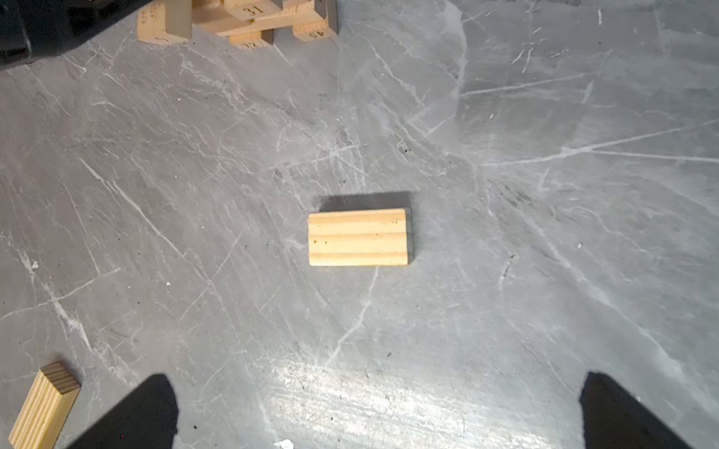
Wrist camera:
### From the camera, how far is pixel column 321, row 402?
26.8 cm

### I want to know how far pixel column 655, row 89 is from the camera.
19.2 cm

### Find the real distance, not the image one, between pixel column 215, row 428 and pixel column 321, row 402.
8.1 cm

